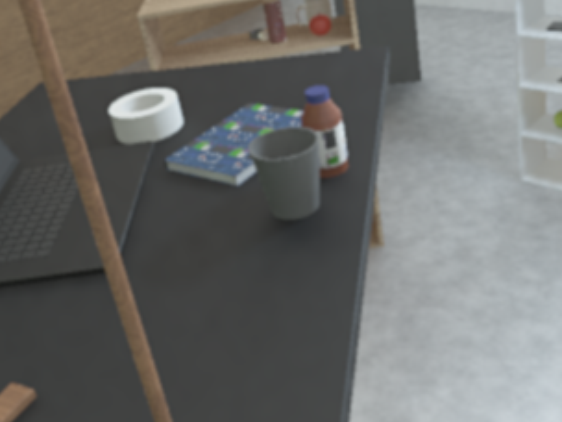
Operator: Depth ordering question: the book seen at column 230, row 145 in front of point column 71, row 115 relative to the camera?
Robot: Nope
Operator: how far away is point column 474, row 208 from the camera in this shot
Report lengths in m. Just the number.
Robot: 2.63
Operator: For this image, determine the depth of point column 150, row 141. Report lengths in m. Just the number.
Robot: 1.20
Operator: Say the depth of point column 244, row 65. Report lengths in m. Just the number.
Robot: 1.46
